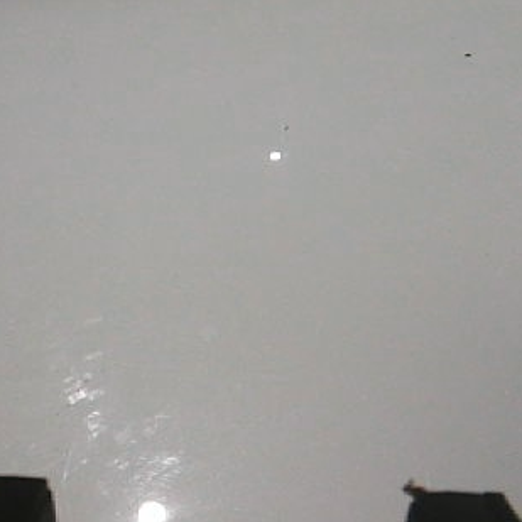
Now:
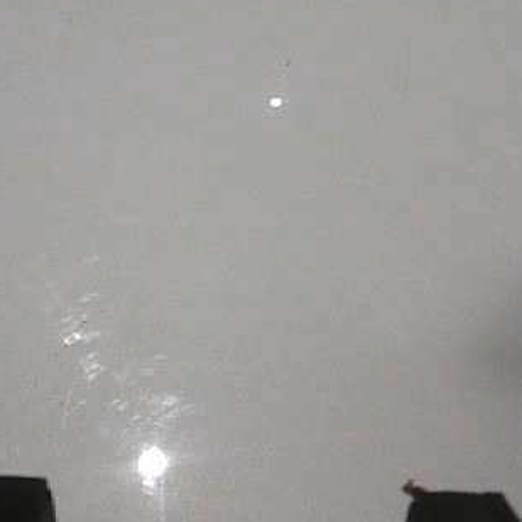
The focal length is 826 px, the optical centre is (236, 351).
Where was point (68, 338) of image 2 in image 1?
[71, 397]
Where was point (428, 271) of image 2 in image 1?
[424, 327]
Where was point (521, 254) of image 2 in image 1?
[516, 310]
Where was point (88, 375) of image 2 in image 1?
[90, 434]
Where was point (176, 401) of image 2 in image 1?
[176, 460]
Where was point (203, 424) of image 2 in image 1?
[202, 484]
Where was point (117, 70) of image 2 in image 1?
[121, 128]
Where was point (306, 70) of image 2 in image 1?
[305, 127]
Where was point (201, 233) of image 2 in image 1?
[202, 291]
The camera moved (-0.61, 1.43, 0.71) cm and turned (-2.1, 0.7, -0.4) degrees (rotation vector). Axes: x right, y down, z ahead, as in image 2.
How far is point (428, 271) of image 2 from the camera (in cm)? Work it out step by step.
In image 1: (424, 327)
Lens distortion: small
Corrected for the turn = (424, 327) rotated by (2.1, -0.7, 0.4) degrees = (414, 298)
Disparity in y = 298 - 271 = 27 px
Pixels from centre = 298 - 351 = -53 px
Depth = (focal length × move down - pixels from centre × move ahead) / disparity = (826 × 1.43 - (-53) × 0.71) / 27 = (1181.18 - (-37.63)) / 27 = 1218.81 / 27 = 45.1 cm
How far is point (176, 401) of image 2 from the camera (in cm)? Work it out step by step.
In image 1: (176, 460)
Lens distortion: small
Corrected for the turn = (176, 460) rotated by (2.1, -0.7, 0.4) degrees = (165, 429)
Disparity in y = 429 - 401 = 28 px
Pixels from centre = 429 - 351 = 78 px
Depth = (focal length × move down - pixels from centre × move ahead) / disparity = (826 × 1.43 - 78 × 0.71) / 28 = (1181.18 - 55.38) / 28 = 1125.8 / 28 = 40.2 cm
